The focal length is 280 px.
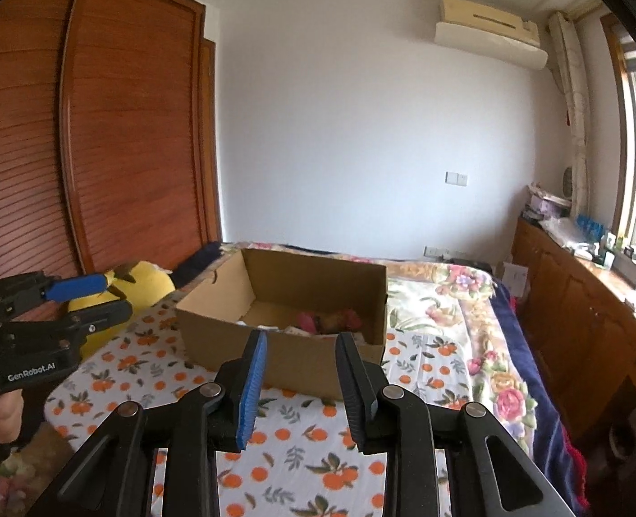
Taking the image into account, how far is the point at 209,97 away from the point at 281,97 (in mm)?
616

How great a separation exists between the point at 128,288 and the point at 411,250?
1991mm

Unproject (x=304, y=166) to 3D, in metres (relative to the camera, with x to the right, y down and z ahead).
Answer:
(-0.101, -0.730, 2.118)

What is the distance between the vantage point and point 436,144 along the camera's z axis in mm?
1798

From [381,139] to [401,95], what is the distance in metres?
0.384

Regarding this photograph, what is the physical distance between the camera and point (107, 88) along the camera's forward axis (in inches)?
23.92

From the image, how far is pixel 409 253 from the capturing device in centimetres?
218.0

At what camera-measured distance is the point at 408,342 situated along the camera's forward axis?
0.502 m

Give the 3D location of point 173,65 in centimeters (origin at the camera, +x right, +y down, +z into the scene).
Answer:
(-61.2, -85.4, 87.4)

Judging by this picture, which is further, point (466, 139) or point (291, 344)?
point (466, 139)

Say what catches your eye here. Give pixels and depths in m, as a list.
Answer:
- floral quilt (447, 302): 1.112 m
- packets (326, 322): 0.514 m

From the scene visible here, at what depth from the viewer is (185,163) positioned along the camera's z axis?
113.7cm

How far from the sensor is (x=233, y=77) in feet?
6.327

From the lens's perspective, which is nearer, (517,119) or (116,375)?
(116,375)

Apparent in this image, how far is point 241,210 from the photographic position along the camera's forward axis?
2408mm

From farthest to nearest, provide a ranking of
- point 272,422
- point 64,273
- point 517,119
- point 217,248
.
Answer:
point 517,119 > point 217,248 > point 64,273 > point 272,422

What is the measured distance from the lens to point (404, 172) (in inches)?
76.54

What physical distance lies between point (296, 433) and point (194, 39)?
1.535 meters
